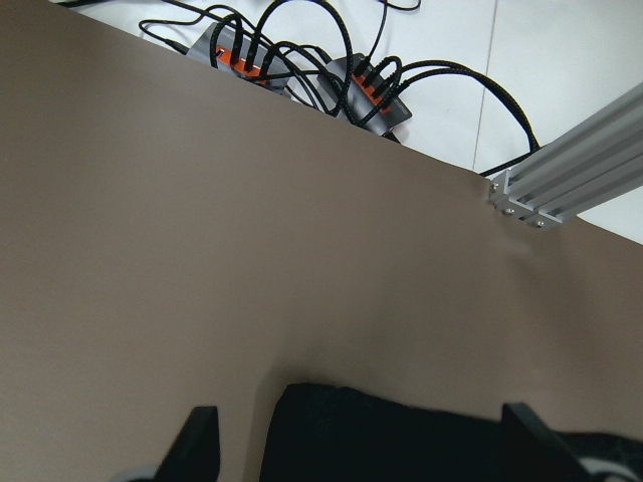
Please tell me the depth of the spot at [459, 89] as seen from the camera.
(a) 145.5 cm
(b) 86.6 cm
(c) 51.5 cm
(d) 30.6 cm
(c) 51.5 cm
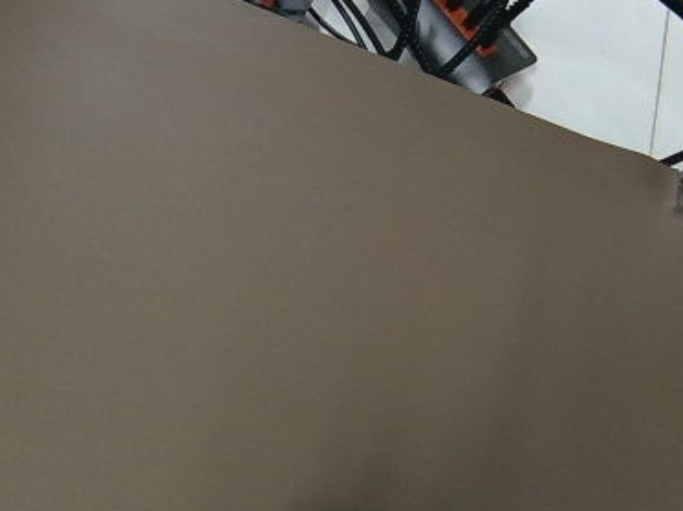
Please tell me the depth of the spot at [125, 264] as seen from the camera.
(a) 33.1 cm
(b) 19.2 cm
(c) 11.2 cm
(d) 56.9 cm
(a) 33.1 cm
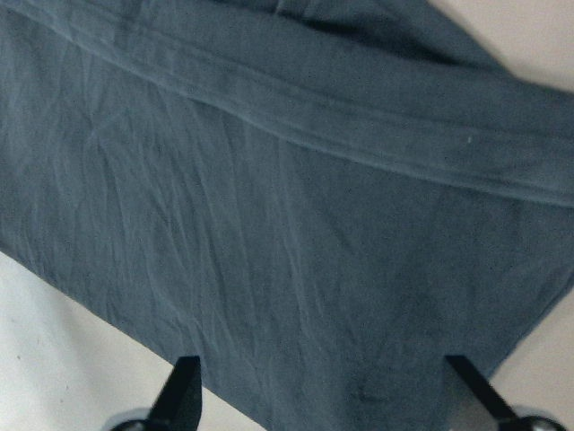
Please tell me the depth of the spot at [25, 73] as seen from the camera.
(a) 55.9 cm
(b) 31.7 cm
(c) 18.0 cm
(b) 31.7 cm
